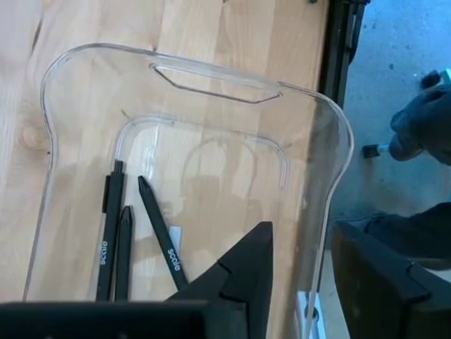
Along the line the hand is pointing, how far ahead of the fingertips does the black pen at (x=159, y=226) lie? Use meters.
0.142

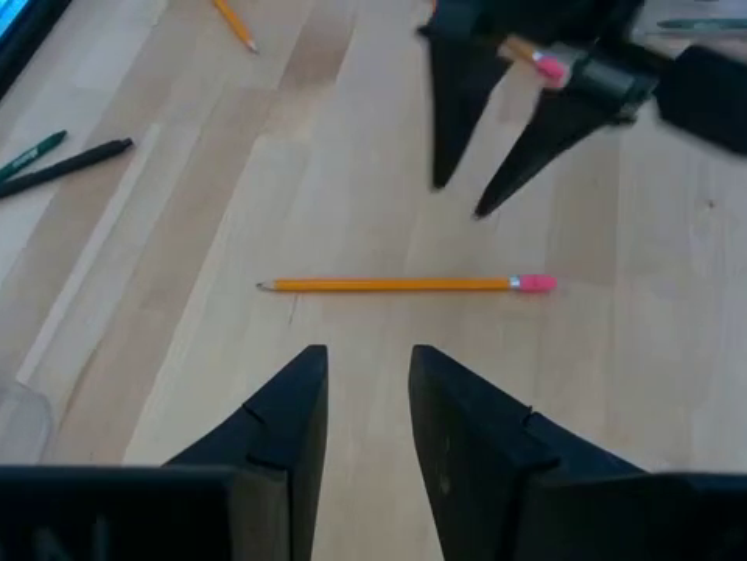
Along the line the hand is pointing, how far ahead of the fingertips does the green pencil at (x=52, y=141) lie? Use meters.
0.341

